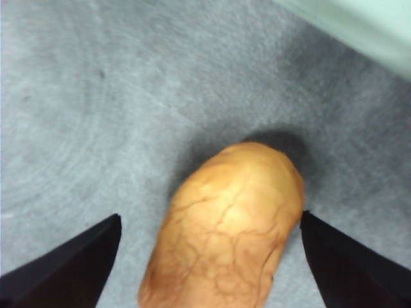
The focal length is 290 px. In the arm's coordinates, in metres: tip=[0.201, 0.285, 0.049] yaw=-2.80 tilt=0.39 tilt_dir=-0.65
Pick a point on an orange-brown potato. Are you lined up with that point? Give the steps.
Orange-brown potato: at (225, 225)
Going straight down, the gripper lands at: (213, 222)
Offset right in the image ~ 0.008 m
Offset up in the image ~ 0.006 m
Image right, in the arm's axes = (cos(yaw), sin(yaw)) = (cos(-2.80), sin(-2.80)) = (-0.942, -0.335)
Image up, in the arm's axes = (-sin(yaw), cos(yaw)) = (0.335, -0.942)
Move = offset right * image right + offset up * image up = 0.008 * (-0.942, -0.335) + 0.006 * (0.335, -0.942) = (-0.006, -0.008) m
Goal = tip + move = (0.201, 0.285) + (-0.006, -0.008) = (0.195, 0.277) m
Distance to move = sqrt((-0.006)**2 + (-0.008)**2) = 0.010 m
Lined up (within 0.02 m)? 0.010 < 0.02, so yes
